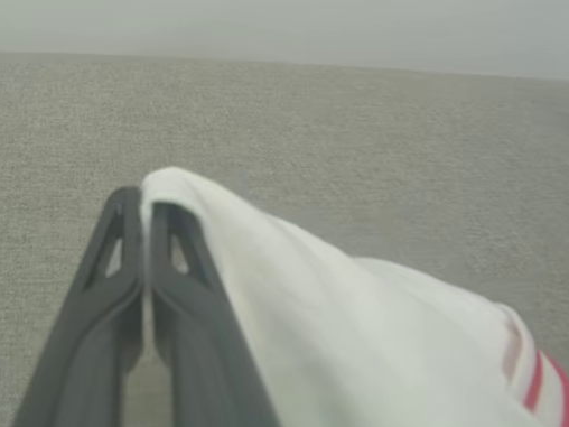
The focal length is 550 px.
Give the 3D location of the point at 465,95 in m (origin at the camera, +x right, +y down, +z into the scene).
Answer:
(0.128, -0.086, 0.422)

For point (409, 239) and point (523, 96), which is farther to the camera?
point (523, 96)

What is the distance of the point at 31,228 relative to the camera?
215mm

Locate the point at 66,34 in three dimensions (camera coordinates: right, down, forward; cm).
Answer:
(-20.7, -17.2, 49.0)

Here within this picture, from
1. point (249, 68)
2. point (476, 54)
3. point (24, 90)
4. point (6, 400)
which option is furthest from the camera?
point (476, 54)

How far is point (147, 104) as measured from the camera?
0.313m

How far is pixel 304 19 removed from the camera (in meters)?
0.562

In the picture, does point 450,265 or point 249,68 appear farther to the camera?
point 249,68

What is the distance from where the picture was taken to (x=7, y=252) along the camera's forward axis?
7.97 inches

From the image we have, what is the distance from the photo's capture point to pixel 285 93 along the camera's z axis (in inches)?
14.47

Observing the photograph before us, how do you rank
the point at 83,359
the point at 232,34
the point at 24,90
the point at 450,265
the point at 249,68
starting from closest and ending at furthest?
the point at 83,359 → the point at 450,265 → the point at 24,90 → the point at 249,68 → the point at 232,34

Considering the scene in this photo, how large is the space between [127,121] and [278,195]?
0.311ft

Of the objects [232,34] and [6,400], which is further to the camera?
[232,34]

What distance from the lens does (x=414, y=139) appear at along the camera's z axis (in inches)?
13.66

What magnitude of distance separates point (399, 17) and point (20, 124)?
0.447m

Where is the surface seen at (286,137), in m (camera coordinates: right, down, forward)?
(0.000, -0.043, 0.316)

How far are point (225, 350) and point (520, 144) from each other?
34.1 centimetres

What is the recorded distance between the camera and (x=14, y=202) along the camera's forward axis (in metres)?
0.223

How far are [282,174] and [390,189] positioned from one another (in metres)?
0.055

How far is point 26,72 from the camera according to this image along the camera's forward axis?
12.79 inches

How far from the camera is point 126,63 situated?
1.189 feet

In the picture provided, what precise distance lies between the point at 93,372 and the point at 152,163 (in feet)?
0.690

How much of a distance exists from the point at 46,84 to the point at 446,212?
23.7 centimetres
